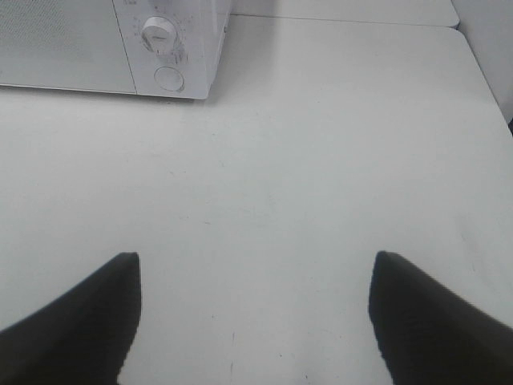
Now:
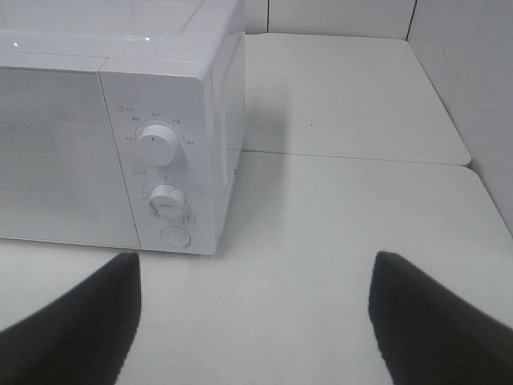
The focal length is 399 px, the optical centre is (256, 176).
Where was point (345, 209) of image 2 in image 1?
[332, 65]
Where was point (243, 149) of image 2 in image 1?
[233, 12]
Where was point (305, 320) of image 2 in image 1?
[292, 150]
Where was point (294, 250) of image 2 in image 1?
[283, 98]
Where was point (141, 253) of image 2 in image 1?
[137, 100]
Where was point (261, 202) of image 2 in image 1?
[252, 59]
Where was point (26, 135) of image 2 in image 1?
out of view
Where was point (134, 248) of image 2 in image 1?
[130, 93]
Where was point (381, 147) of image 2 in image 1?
[372, 10]
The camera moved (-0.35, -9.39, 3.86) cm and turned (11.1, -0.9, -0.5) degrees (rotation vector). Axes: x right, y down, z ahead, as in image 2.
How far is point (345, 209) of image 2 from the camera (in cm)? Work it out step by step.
Same point in image 1: (332, 65)
Lens distortion: small
Without the rotation = (332, 65) rotated by (-11.1, 0.9, 0.5) degrees = (336, 145)
Parallax in y = 145 - 209 = -64 px
Pixels from centre = 145 - 176 = -31 px
Depth = (focal length * move down - pixels from centre * move ahead) / parallax = (399 * (-9.39) - (-31) * 3.86) / (-64) = (-3746.61 - (-119.66)) / (-64) = -3626.95 / (-64) = 56.7 cm
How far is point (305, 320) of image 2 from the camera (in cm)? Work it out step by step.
Same point in image 1: (292, 150)
Lens distortion: small
Without the rotation = (292, 150) rotated by (-11.1, 0.9, 0.5) degrees = (298, 228)
Parallax in y = 228 - 320 = -92 px
Pixels from centre = 228 - 176 = 52 px
Depth = (focal length * move down - pixels from centre * move ahead) / parallax = (399 * (-9.39) - 52 * 3.86) / (-92) = (-3746.61 - 200.72) / (-92) = -3947.33 / (-92) = 42.9 cm
